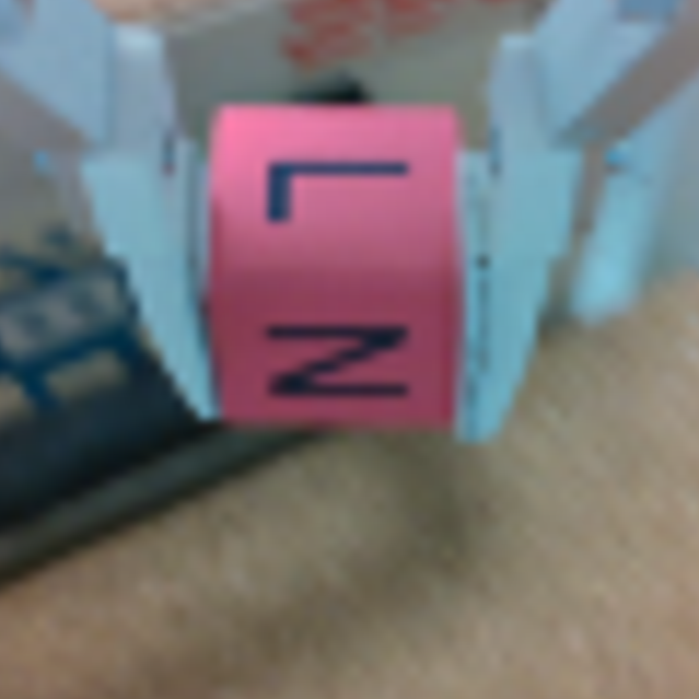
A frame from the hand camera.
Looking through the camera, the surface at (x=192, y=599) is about 18.2in away.
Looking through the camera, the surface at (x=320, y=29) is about 13.6in away.
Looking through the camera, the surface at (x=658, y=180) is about 21.7in away.
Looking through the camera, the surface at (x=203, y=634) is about 17.9in away.
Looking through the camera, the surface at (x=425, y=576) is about 18.2in away.
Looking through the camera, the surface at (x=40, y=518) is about 13.1in away.
